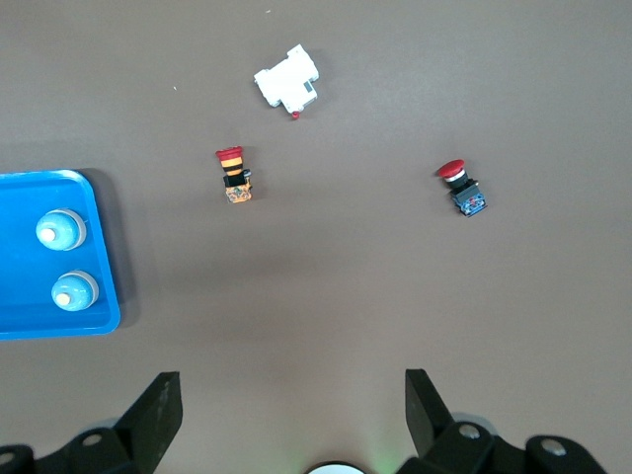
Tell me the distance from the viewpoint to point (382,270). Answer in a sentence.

Relative to the camera, point (382,270) sits at a depth of 23.6 in.

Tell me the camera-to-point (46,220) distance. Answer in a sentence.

Point (46,220) appears at a camera distance of 21.7 in.

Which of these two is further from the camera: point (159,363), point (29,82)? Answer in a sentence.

Given point (159,363) and point (29,82), the farther one from the lens is point (159,363).

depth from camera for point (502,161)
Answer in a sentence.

Point (502,161) is at a depth of 21.7 in.

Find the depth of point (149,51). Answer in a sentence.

The z-distance from the camera to point (149,51) is 20.8 in.

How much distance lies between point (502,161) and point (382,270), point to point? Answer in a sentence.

A straight line from point (502,161) to point (382,270) would be 9.3 in long.

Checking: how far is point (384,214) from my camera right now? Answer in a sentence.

From the viewpoint of this photo, point (384,214) is 22.7 in away.

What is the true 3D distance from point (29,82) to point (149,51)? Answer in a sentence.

Going straight from point (29,82) to point (149,51) covers 7.2 in.

